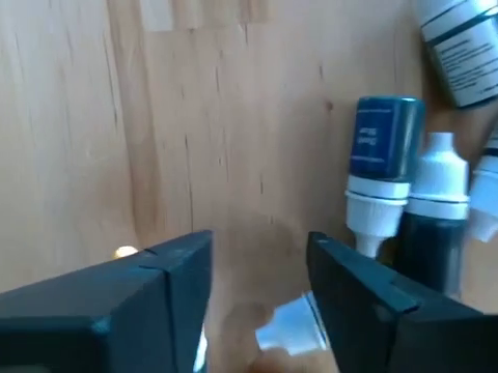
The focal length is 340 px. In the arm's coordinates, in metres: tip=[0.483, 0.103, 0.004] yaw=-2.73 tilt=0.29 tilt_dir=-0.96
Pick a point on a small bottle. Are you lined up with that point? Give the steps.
Small bottle: at (467, 34)
Where the gripper would land: (264, 242)
Offset right in the image ≈ 0.054 m
Offset up in the image ≈ 0.061 m
Image right, in the arm's axes = (cos(yaw), sin(yaw)) = (cos(-2.73), sin(-2.73)) = (-0.916, -0.400)
Image up, in the arm's axes = (-sin(yaw), cos(yaw)) = (0.400, -0.916)
Move = offset right * image right + offset up * image up = 0.054 * (-0.916, -0.400) + 0.061 * (0.400, -0.916) = (-0.025, -0.077) m
Target = tip + move = (0.483, 0.103) + (-0.025, -0.077) = (0.458, 0.026) m
Distance to move = sqrt((-0.025)^2 + (-0.077)^2) = 0.081 m
Lined up (within 0.02 m)? 0.081 >= 0.02, so no
